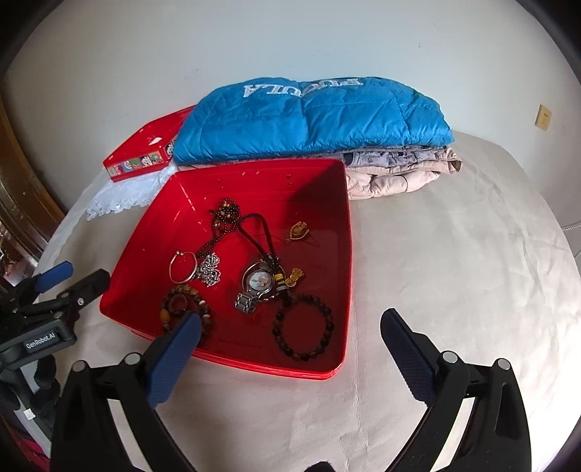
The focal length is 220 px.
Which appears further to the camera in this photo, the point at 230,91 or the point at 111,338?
the point at 230,91

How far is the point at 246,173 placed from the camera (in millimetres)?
289

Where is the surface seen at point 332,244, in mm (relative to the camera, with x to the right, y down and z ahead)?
(49, -3, 260)

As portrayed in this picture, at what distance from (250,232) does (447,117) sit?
0.610 m

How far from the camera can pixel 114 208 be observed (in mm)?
386

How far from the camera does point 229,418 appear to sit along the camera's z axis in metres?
0.159

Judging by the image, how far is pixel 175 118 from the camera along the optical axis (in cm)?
53.1

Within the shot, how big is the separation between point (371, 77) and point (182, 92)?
50.7cm

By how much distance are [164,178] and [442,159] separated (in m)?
0.497

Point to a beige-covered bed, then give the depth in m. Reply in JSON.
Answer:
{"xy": [454, 272], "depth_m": 0.215}

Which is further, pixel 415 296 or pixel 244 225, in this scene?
pixel 244 225

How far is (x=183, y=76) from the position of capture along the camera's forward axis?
0.432 metres

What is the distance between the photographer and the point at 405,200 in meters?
0.292

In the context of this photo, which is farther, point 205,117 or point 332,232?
point 205,117

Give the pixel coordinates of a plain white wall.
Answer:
[291,44]

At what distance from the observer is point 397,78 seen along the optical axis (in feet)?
1.273

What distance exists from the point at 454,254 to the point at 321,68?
0.495 m

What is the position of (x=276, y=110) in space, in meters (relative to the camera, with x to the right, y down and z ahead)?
(-0.022, -0.213, 0.300)

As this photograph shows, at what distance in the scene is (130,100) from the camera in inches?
18.41
